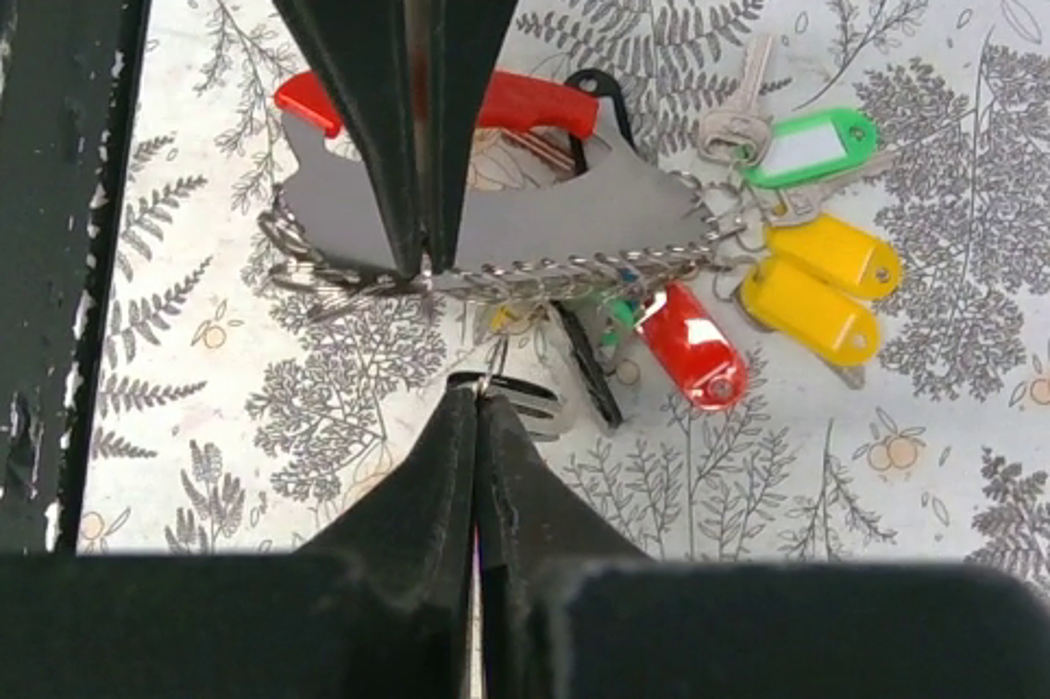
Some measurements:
Operator: To crop the grey-white bar out of this picture while leaving the red tag seen at 689,345 in, which edge, left or right, should the crop come from?
Options: right | left
Robot: left
Operator: If the grey-white bar is handed over to where the red tag seen at 689,345 sits, which way does it travel in the image, left or right?
Options: left | right
Robot: right
Operator: If this photo were rotated 180 degrees, which side of the black tag seen at 580,362 would the green tag seen at 813,144 be on: left or right?
Options: left | right
Robot: left
